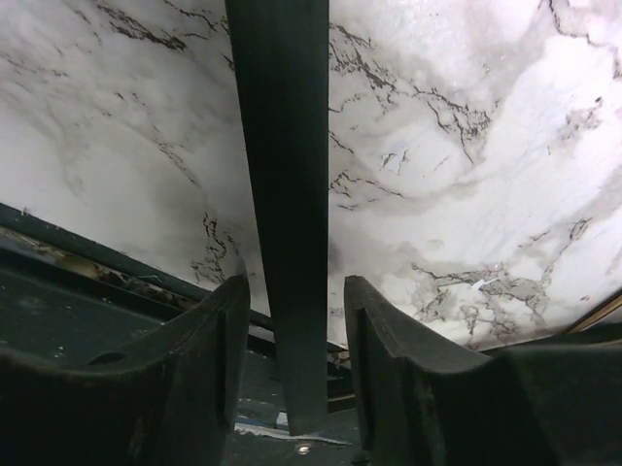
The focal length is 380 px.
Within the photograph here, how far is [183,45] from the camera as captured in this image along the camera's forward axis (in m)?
0.094

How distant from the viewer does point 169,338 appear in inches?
3.39

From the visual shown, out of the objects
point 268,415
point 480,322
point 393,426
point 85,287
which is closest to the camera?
point 393,426

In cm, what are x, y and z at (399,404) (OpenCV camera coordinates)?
(1.4, 2.7, 6.1)

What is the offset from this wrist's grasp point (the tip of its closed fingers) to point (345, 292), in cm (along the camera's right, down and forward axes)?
(1.9, 0.4, 1.0)

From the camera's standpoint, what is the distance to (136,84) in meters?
0.098

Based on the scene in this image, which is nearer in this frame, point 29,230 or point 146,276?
point 29,230

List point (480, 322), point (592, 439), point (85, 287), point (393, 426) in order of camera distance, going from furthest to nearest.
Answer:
point (480, 322)
point (85, 287)
point (393, 426)
point (592, 439)

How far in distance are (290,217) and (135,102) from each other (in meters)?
0.052

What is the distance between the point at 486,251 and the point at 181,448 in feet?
0.484

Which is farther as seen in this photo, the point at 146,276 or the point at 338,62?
the point at 146,276

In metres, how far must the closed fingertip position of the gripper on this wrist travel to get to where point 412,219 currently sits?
0.052

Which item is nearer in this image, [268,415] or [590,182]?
[590,182]

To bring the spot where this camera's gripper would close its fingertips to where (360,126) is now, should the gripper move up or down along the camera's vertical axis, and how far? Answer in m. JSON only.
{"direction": "up", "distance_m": 0.053}

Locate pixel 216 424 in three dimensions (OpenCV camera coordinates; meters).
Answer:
(-0.024, 0.047, 0.095)

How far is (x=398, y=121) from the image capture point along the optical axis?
0.393 feet

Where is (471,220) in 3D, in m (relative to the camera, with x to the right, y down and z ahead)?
(0.065, -0.006, 0.157)

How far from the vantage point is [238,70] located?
0.084m

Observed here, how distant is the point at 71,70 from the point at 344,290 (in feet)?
0.400

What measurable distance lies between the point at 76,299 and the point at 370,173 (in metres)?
0.121

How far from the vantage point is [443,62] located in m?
0.110

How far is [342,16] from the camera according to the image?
9.6 cm

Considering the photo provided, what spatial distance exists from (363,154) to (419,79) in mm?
28

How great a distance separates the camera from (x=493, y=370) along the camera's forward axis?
3.7cm

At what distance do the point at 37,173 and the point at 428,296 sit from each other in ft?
0.536

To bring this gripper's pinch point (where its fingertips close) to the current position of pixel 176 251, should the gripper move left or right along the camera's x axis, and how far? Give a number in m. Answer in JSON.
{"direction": "left", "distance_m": 0.043}

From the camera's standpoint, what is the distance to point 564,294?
212 mm
